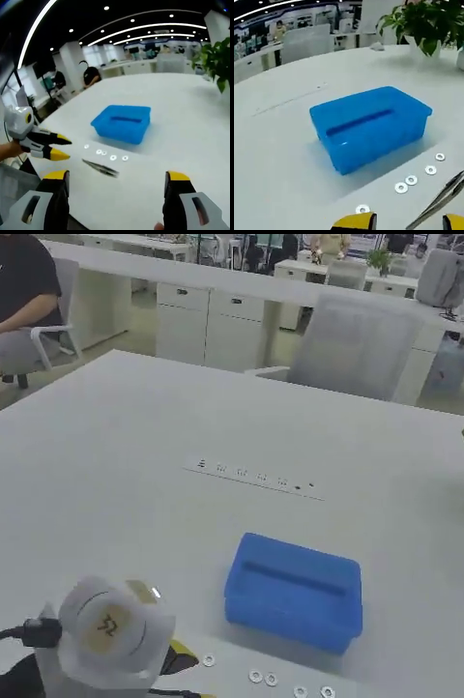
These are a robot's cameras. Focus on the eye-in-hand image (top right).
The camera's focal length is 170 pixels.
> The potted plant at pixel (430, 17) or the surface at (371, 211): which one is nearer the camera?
the surface at (371, 211)
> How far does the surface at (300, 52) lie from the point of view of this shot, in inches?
about 54.5 in
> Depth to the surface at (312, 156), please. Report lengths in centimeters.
about 26.7 cm
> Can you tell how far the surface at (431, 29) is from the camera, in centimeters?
about 50.7 cm
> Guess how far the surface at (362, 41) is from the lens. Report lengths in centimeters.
about 307.0 cm
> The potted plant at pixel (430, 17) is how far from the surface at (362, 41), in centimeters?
about 281.0 cm
